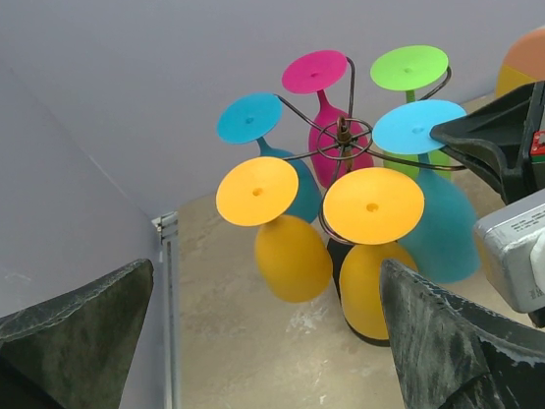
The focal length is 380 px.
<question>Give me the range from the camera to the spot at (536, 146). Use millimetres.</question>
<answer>177 millimetres or so.</answer>
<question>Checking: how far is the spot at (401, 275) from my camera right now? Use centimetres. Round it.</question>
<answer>About 12 centimetres.</answer>
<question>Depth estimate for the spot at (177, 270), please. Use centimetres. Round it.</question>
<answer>Somewhere near 76 centimetres.</answer>
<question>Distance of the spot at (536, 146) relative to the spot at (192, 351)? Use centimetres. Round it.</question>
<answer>About 59 centimetres apart.</answer>
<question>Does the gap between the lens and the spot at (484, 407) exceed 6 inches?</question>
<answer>no</answer>
